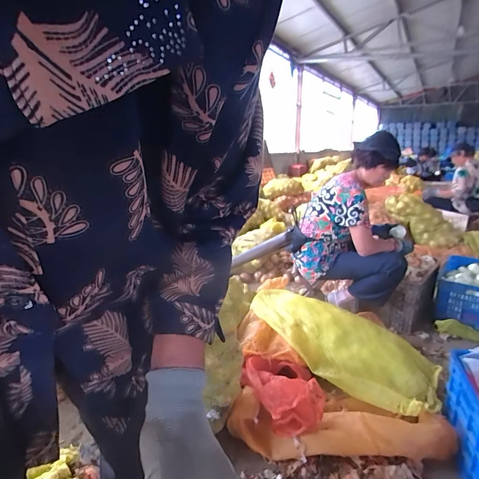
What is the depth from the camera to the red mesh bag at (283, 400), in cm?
111.5
